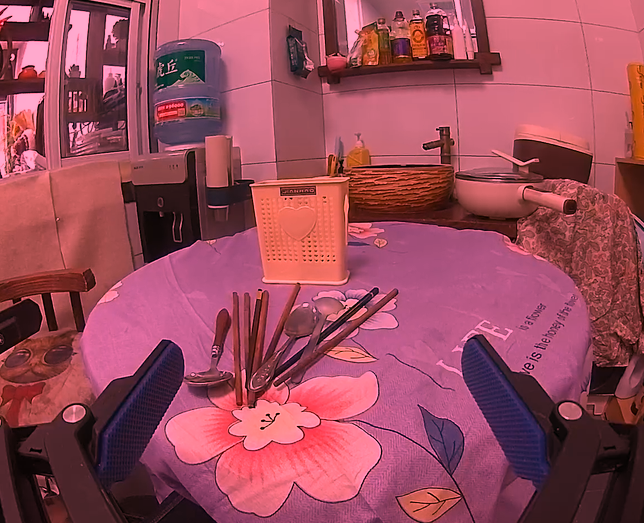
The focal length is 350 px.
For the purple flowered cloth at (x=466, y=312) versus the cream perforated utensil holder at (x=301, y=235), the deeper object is the cream perforated utensil holder.
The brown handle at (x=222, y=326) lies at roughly 39.1 centimeters from the camera.
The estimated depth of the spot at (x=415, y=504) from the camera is 17.7 centimeters.
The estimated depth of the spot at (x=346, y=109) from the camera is 142.5 centimeters.
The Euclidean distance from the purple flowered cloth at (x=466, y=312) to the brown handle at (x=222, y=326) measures 28.5 centimeters.
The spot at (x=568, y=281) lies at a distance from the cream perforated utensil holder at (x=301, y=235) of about 42.4 centimeters.
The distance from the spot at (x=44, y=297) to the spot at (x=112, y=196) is 64.0 centimeters.
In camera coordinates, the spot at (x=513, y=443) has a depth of 7.4 centimeters.
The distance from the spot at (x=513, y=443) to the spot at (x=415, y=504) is 14.8 centimeters.
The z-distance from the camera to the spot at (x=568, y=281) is 43.9 centimeters.
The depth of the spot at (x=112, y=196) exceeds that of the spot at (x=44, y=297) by 52.8 centimeters.
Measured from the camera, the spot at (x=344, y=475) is 19.2 centimeters away.
